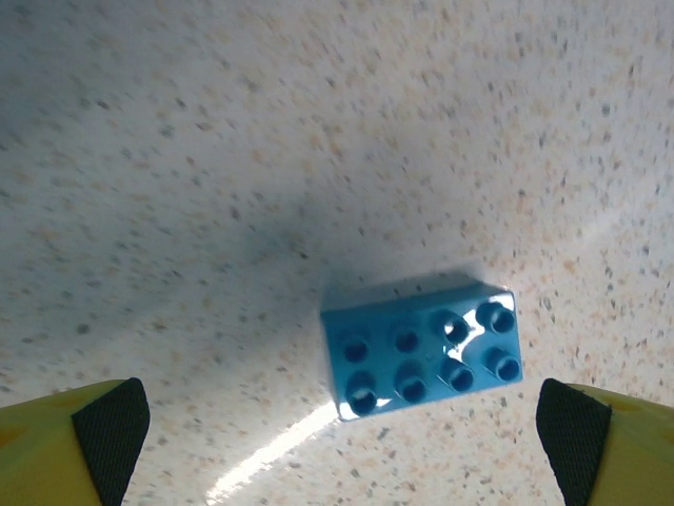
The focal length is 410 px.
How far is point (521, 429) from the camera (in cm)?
15.8
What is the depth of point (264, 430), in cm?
14.5
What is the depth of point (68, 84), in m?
0.129
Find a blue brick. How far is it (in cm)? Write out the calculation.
Pixel: (405, 352)
Opposite edges: (332, 366), (517, 330)
Size in pixels = √((517 − 332)² + (366 − 330)²) = 188 px
Real size ≈ 6.1 cm
Distance = focal length × real size ÷ size in pixels = 410 × 6.1 ÷ 188 = 13.3 cm
